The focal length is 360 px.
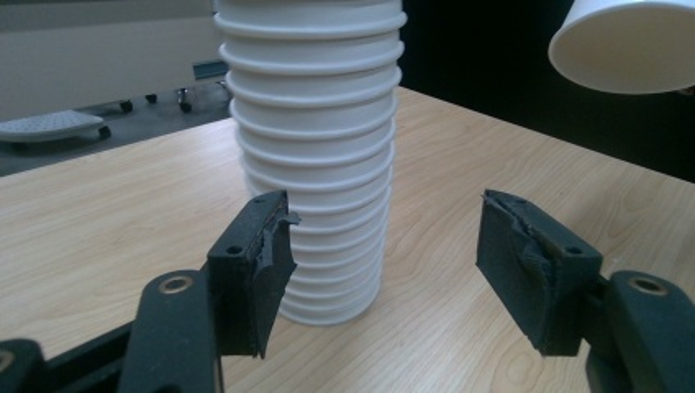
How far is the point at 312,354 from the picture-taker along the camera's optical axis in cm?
22.2

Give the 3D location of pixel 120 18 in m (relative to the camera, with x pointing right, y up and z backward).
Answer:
(-0.780, 0.611, -1.208)

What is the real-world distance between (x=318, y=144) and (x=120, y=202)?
0.915ft

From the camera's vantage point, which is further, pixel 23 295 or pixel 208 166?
pixel 208 166

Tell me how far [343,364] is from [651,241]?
30.3cm

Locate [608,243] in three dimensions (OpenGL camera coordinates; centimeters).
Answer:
(23.4, -4.2, -31.6)

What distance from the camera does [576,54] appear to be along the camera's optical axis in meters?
0.226

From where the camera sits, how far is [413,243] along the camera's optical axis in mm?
308

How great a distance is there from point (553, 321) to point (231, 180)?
1.163 ft

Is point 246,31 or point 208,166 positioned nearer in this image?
point 246,31

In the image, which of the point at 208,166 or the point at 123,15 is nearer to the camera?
the point at 208,166

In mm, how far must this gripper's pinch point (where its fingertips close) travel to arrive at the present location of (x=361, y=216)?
85

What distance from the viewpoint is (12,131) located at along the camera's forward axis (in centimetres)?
153.8

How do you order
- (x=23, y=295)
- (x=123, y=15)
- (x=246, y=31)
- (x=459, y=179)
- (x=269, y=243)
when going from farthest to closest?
(x=123, y=15) → (x=459, y=179) → (x=23, y=295) → (x=246, y=31) → (x=269, y=243)

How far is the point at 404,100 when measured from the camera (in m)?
0.599

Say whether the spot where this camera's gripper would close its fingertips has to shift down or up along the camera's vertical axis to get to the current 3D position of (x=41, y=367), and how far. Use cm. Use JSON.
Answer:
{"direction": "down", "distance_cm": 1.9}

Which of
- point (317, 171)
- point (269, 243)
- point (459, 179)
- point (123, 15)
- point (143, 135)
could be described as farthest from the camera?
point (143, 135)

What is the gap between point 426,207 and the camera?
1.153ft

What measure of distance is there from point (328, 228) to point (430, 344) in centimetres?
10.8

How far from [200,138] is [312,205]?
0.343m

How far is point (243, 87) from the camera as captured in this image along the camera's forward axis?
159 millimetres

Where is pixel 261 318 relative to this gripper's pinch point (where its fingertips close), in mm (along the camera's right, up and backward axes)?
(-29, -19, 35)

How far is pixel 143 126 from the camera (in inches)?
73.46

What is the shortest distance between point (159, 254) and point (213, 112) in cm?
194.7

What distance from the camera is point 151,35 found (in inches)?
50.92

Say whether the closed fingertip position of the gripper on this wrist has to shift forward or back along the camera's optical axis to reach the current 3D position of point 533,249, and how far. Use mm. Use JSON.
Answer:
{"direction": "back", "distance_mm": 35}

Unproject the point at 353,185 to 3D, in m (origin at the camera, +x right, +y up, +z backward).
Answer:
(0.003, 0.006, -0.180)
